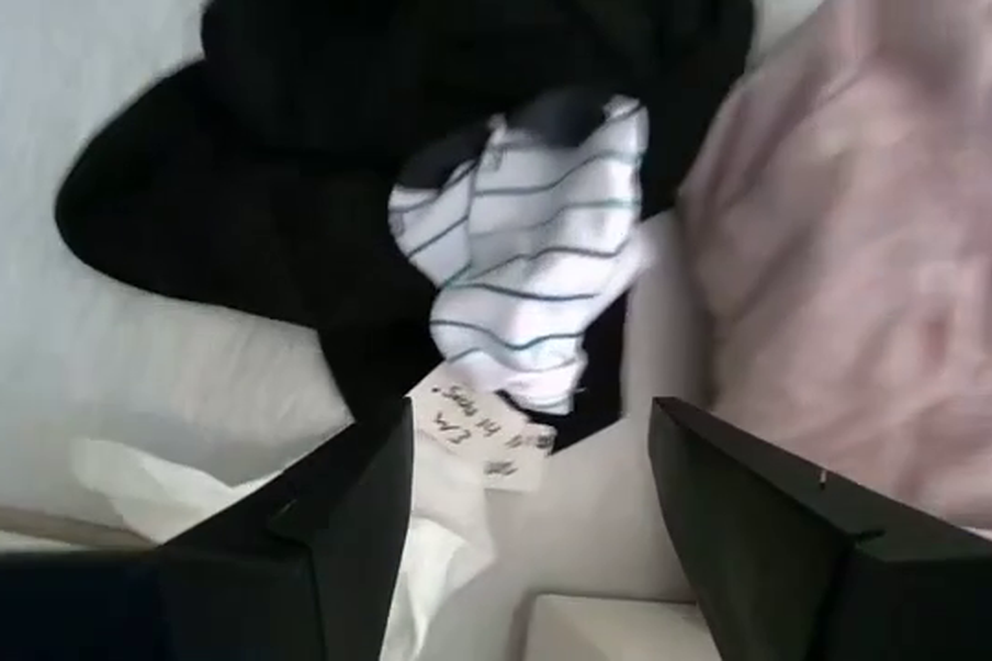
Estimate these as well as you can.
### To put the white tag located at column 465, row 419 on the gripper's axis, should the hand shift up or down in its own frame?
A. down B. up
A

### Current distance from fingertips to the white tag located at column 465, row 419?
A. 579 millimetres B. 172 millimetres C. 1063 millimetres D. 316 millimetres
B

